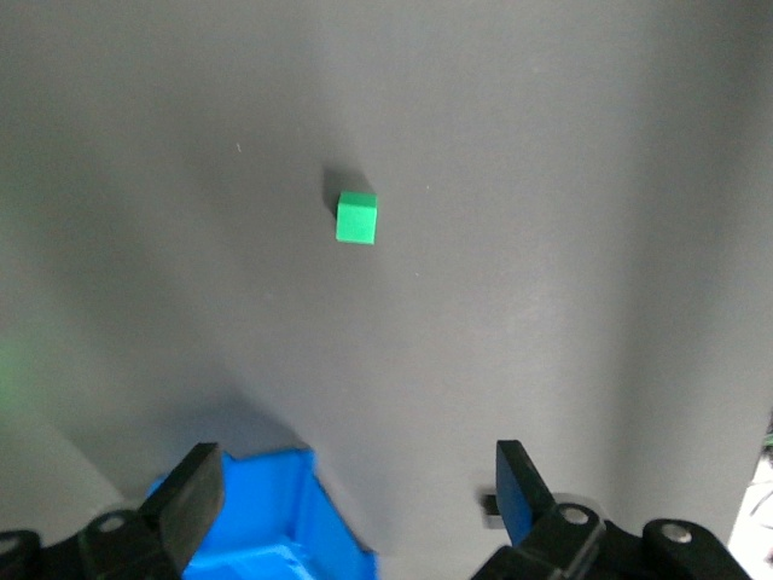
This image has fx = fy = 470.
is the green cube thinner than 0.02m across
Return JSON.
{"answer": false}
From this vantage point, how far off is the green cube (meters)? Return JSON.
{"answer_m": 0.425}
